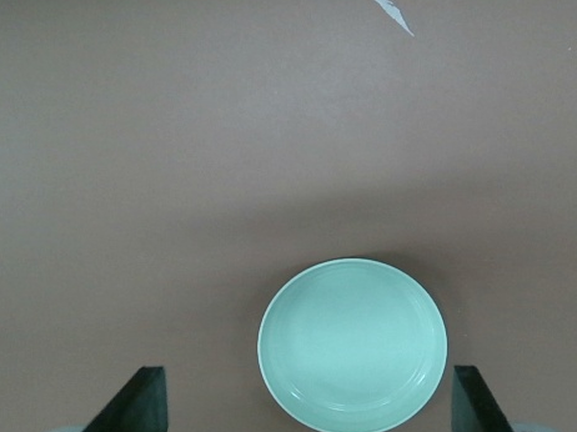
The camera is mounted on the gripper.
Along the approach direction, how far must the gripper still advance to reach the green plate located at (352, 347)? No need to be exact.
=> about 0.35 m
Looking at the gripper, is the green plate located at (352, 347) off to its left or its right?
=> right
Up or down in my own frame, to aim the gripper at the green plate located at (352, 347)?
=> down
